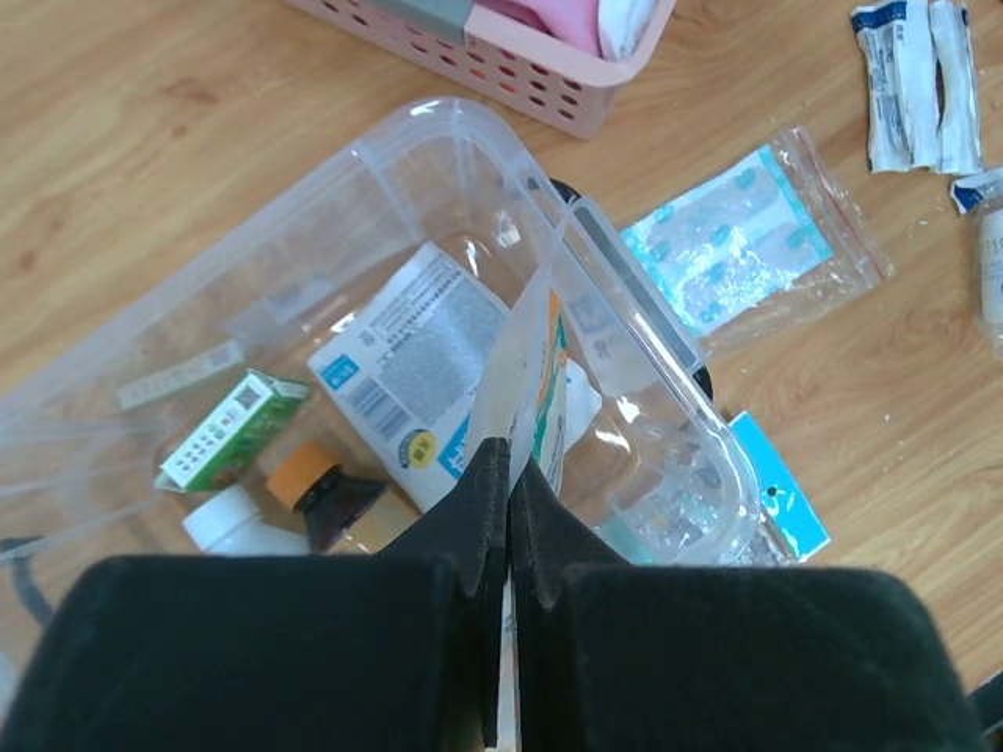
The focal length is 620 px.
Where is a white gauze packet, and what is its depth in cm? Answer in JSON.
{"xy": [894, 30], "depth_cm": 29.5}
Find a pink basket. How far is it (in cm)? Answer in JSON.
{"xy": [561, 102], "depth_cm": 26.7}
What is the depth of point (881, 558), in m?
0.305
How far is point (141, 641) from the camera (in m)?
0.031
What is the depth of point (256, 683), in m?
0.030
